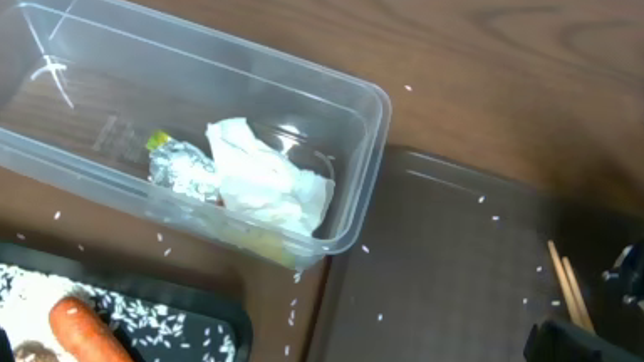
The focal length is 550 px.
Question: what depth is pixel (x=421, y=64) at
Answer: Roughly 21.2in.

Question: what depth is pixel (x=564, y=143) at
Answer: Roughly 20.8in.

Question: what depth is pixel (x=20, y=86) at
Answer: Roughly 17.7in.

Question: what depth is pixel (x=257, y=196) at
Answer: Roughly 16.3in.

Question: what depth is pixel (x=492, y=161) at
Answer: Roughly 20.0in.

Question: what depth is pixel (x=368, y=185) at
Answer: Roughly 14.7in.

